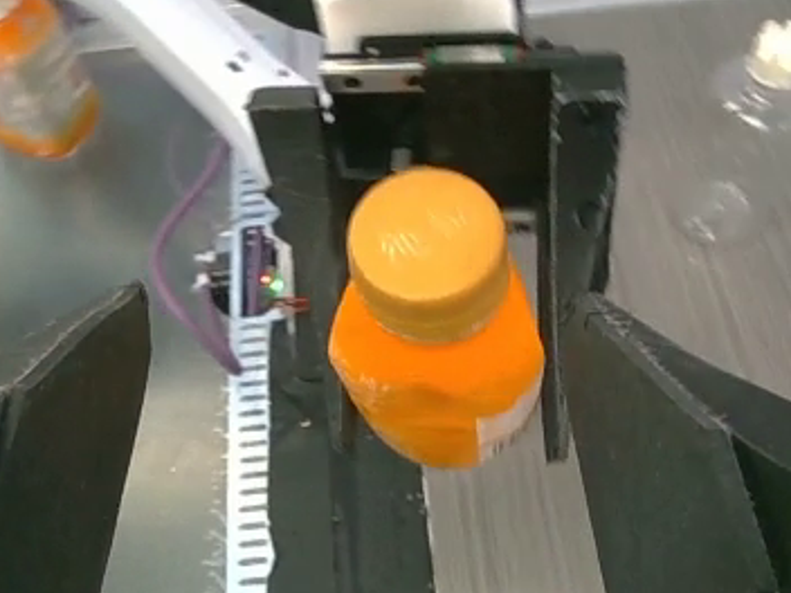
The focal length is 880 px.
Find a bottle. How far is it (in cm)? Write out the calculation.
Location: (437, 349)
Endpoints: (331, 352), (524, 292)
Apparent size = √((524 - 331)² + (352 - 292)²) = 202 px
True size ≈ 5.5 cm
Distance = focal length × true size / apparent size = 880 × 5.5 / 202 = 24.0 cm
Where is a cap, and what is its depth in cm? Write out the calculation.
Location: (425, 230)
Endpoints: (421, 167), (434, 342)
Apparent size = √((434 - 421)² + (342 - 167)²) = 175 px
True size ≈ 4.2 cm
Distance = focal length × true size / apparent size = 880 × 4.2 / 175 = 21.1 cm
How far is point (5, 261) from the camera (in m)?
0.693
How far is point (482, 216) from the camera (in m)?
0.208
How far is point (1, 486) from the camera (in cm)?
9.0
